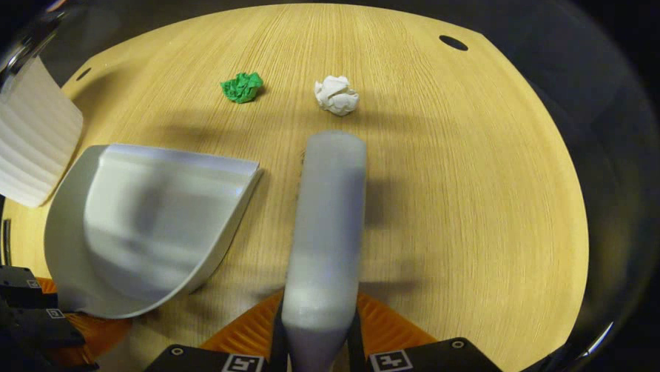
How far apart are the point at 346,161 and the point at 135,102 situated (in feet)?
1.02

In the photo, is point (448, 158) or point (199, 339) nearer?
point (199, 339)

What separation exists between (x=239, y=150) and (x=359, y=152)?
112 millimetres

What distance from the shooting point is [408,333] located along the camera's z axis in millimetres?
85

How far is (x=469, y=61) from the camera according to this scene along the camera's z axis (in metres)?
0.28

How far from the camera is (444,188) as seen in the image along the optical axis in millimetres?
183

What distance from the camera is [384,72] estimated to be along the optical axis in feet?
0.81

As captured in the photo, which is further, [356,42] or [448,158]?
[356,42]

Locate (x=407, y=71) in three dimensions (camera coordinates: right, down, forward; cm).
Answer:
(9.9, -16.1, 25.3)

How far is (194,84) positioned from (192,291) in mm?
263

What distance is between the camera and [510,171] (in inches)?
7.66

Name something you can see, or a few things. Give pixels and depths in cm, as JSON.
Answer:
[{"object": "white paper ball", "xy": [336, 95], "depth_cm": 19.1}, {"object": "dustpan", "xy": [145, 225], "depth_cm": 15.1}, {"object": "green paper ball", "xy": [242, 87], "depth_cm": 20.1}, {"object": "small grey broom", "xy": [326, 233], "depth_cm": 11.0}]

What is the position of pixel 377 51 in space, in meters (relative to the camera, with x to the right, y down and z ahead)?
(0.069, -0.207, 0.270)

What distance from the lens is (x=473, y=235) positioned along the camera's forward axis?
166 millimetres

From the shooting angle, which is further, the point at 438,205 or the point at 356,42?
the point at 356,42

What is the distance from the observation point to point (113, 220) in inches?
5.80

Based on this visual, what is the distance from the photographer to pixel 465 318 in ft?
0.45

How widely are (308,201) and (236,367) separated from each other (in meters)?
0.09
